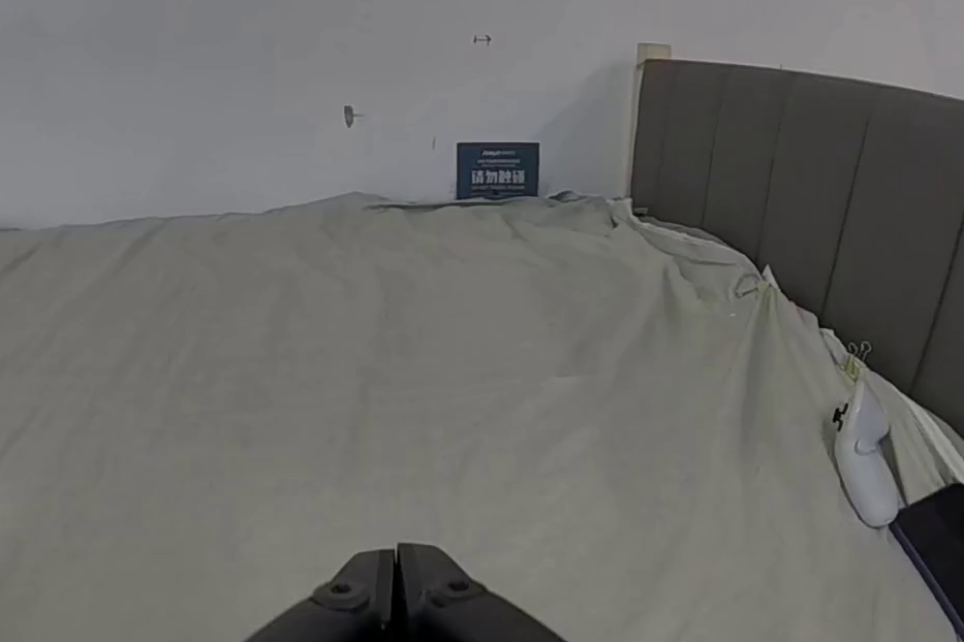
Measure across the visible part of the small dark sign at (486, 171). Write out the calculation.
Real size ≈ 17.7 cm
Opposite edges: (457, 171), (538, 171)
Size in the image = 538 − 457 = 81 px
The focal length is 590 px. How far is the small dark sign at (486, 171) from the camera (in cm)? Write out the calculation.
Distance from the camera = focal length × real size ÷ size in the image = 590 × 17.7 ÷ 81 = 128.9 cm
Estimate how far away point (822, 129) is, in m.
0.55
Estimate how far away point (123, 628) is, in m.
0.29
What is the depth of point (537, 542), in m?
0.36
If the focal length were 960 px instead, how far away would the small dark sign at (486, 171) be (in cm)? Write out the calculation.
Distance from the camera = focal length × real size ÷ size in the image = 960 × 17.7 ÷ 81 = 209.8 cm
